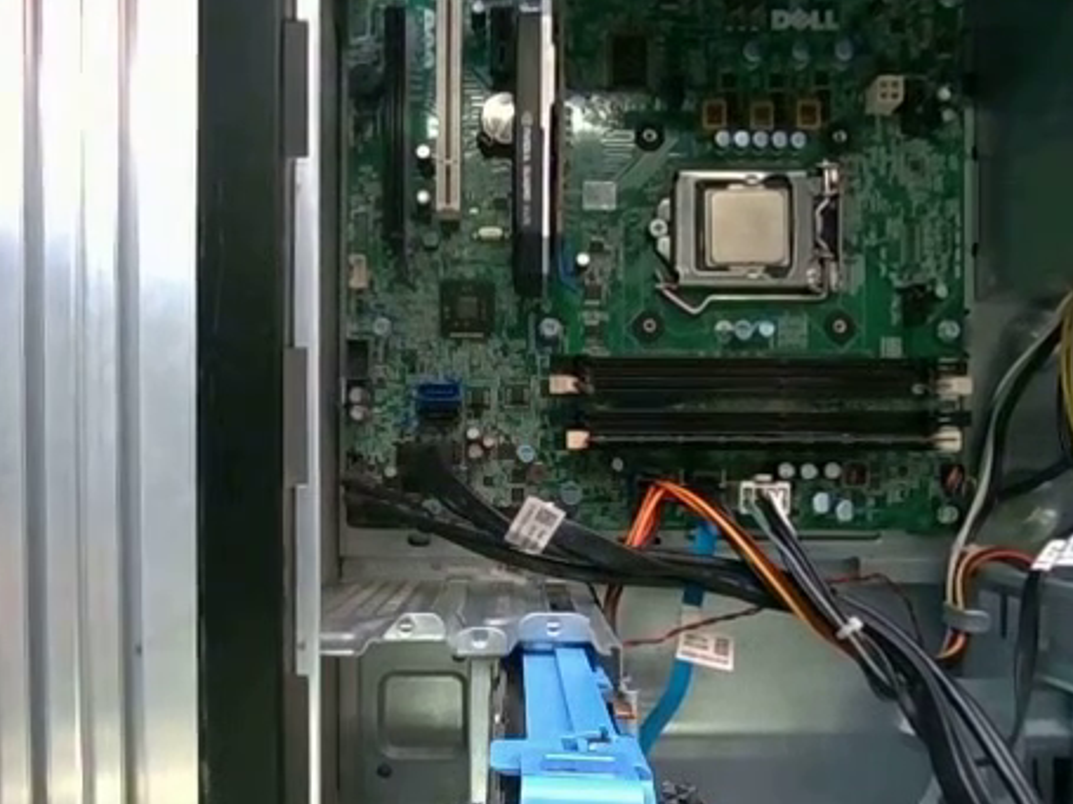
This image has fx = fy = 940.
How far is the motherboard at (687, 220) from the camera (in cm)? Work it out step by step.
True size: about 24.5 cm
Opposite edges: (343, 220), (965, 220)
Size in pixels = 965 - 343 = 622 px
Depth = focal length * true size / size in pixels = 940 * 24.5 / 622 = 37.0 cm
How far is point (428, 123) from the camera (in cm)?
36.0
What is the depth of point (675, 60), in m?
0.36
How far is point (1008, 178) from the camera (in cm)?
35.1
